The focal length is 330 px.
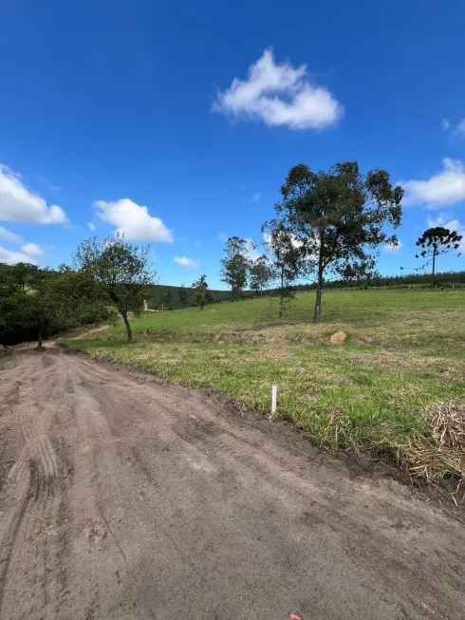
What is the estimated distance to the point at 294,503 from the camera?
11.1 ft

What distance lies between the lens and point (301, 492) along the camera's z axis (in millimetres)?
3586

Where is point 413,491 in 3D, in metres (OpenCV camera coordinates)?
(1.97, 1.97, 3.55)

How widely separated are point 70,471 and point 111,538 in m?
1.60

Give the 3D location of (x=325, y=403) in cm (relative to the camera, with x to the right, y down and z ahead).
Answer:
(163, 165, 573)

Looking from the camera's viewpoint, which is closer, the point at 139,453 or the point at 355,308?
the point at 139,453

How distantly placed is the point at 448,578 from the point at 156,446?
11.9 ft

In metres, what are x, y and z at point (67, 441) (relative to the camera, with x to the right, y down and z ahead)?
(-2.58, 2.07, 5.12)

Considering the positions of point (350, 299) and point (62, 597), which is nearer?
point (62, 597)

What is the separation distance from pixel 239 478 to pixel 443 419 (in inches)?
115

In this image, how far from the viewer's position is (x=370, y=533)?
9.65 feet

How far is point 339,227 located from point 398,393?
1934cm

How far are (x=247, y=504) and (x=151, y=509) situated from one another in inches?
38.9

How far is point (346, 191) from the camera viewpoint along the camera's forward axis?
74.5 feet

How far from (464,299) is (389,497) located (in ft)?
126

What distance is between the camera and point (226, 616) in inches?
87.2

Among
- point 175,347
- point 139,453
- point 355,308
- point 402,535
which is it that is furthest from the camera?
point 355,308

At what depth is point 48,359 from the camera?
1780 centimetres

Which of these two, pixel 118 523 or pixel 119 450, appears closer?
pixel 118 523

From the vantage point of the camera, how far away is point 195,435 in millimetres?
5211

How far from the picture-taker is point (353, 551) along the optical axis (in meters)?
2.73

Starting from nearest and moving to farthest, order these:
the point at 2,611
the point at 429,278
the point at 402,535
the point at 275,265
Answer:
the point at 2,611
the point at 402,535
the point at 275,265
the point at 429,278

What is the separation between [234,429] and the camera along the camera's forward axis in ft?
17.6
